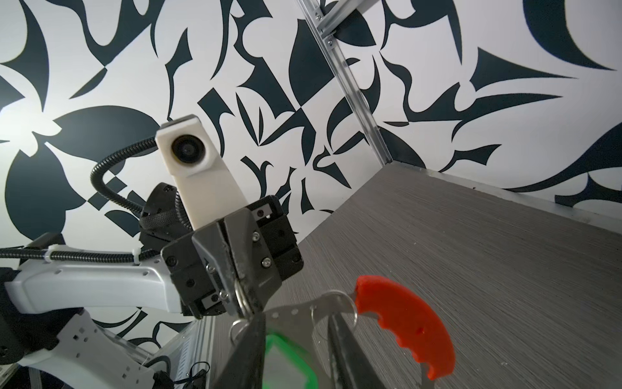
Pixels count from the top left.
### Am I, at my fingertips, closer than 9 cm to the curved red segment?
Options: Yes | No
Yes

